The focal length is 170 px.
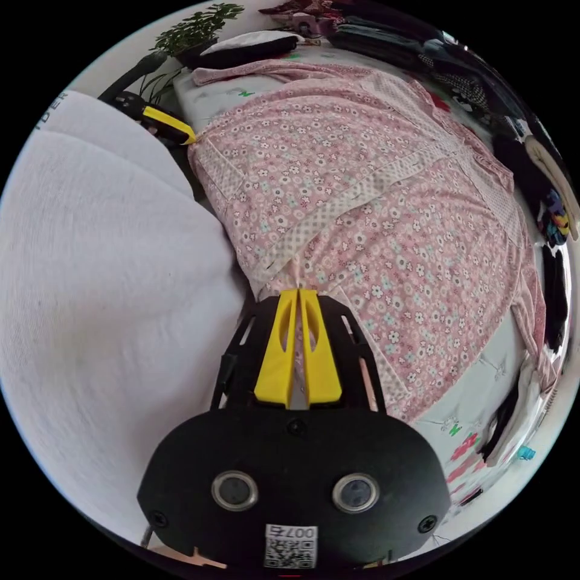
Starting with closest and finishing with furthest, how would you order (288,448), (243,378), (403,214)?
(288,448) → (243,378) → (403,214)

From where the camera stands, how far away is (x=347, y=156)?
0.15 metres

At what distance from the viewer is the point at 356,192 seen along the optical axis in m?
0.15

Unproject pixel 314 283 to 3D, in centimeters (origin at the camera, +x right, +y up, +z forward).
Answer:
(2.2, 1.1, 16.6)

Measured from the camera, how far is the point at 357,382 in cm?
6.1

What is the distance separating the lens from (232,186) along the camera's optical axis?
17.5 cm

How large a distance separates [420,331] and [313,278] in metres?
0.13

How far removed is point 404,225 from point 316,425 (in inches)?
7.55

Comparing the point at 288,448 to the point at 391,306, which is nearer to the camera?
the point at 288,448

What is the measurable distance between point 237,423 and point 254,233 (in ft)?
0.55

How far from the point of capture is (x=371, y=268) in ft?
0.51

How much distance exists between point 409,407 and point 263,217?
0.932ft

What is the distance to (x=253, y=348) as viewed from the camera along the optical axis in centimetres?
7.7

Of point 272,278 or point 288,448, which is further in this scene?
point 272,278

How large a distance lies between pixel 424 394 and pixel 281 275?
8.87 inches

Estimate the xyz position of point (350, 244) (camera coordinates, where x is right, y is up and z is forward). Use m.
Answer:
(0.057, 0.049, 0.156)

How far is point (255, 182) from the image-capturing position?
0.17 meters

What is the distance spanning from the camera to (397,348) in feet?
0.50

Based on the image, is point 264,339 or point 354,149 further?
point 354,149

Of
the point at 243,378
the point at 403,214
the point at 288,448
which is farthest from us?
the point at 403,214

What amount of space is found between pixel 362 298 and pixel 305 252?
0.235ft

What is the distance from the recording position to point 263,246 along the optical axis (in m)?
0.17

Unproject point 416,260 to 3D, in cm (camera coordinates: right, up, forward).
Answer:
(12.9, 3.6, 14.6)
